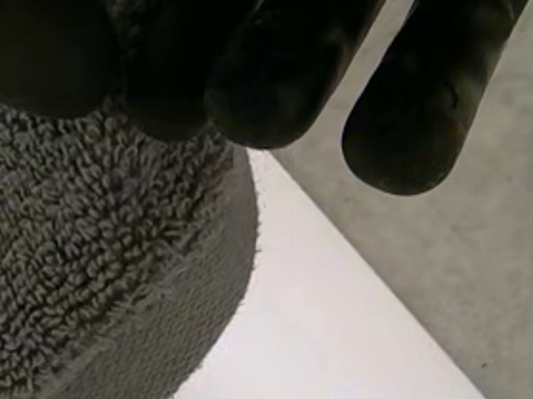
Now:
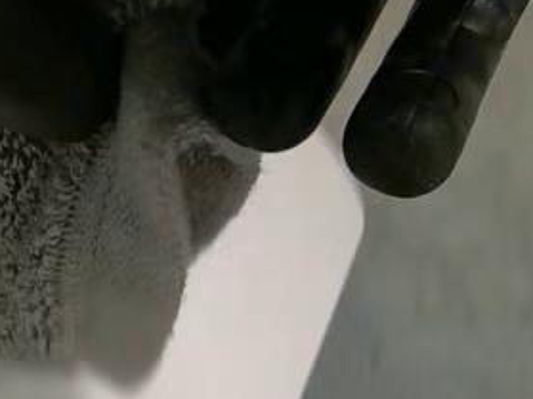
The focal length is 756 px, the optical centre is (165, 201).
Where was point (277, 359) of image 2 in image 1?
out of view
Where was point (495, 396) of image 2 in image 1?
out of view
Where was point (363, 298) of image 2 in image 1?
out of view
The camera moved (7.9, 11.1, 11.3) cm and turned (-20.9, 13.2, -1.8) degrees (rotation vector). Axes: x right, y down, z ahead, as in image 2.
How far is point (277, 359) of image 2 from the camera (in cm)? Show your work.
Same point in image 1: out of view, so can't triangulate
Depth by eye ≈ 48.6 cm
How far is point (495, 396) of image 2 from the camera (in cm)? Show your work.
Same point in image 1: out of view, so can't triangulate
Depth by eye ≈ 71.1 cm
